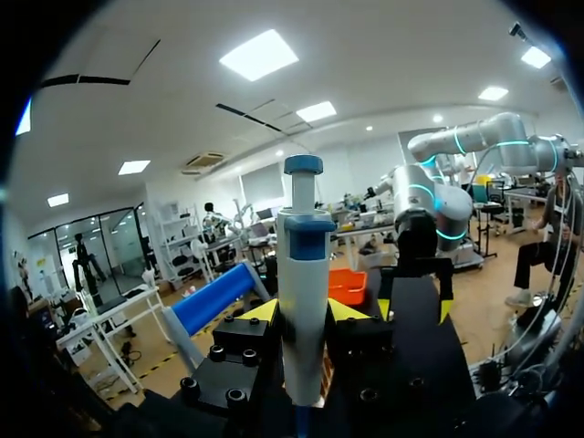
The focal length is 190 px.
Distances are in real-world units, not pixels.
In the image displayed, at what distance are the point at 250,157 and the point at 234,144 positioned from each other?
0.802m

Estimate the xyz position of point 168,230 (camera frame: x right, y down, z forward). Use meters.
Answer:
(-3.249, 0.050, 3.943)

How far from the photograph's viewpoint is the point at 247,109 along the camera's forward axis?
231.1 centimetres

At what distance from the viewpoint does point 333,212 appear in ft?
14.280

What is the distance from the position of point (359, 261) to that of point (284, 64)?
2.796m

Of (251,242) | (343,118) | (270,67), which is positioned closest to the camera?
(270,67)

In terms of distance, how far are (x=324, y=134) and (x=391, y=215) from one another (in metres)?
2.940

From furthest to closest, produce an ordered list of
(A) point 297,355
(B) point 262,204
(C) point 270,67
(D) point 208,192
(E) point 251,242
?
1. (B) point 262,204
2. (D) point 208,192
3. (E) point 251,242
4. (C) point 270,67
5. (A) point 297,355

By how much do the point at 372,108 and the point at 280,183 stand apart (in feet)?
11.468

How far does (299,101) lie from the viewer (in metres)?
2.461

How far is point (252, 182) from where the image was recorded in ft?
19.865

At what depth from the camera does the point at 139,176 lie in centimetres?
304.2

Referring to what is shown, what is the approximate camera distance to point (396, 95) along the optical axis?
2.430 meters

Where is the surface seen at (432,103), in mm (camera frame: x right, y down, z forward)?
(2646, -2509, 2597)

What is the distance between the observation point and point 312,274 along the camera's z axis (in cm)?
7.7

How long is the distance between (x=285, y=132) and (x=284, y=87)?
5.580 ft

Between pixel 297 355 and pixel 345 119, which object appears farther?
pixel 345 119

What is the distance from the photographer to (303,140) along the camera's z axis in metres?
4.181

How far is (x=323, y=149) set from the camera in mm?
5138

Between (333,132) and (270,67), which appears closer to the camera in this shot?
(270,67)

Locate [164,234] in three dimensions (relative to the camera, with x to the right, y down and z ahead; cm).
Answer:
(-309.7, 12.9, 361.1)

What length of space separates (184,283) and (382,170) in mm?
5693

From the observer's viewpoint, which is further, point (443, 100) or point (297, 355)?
point (443, 100)
